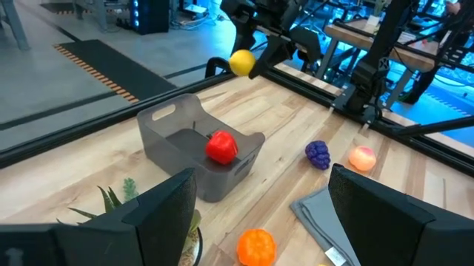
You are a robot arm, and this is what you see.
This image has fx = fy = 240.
Decreasing the gripper's distance from the red toy fruit @ column 221, row 147 requires a lateral move to the left.
Considering only the image's vertical axis, the way the red toy fruit @ column 221, row 147 lies from the lemon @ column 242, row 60 is down.
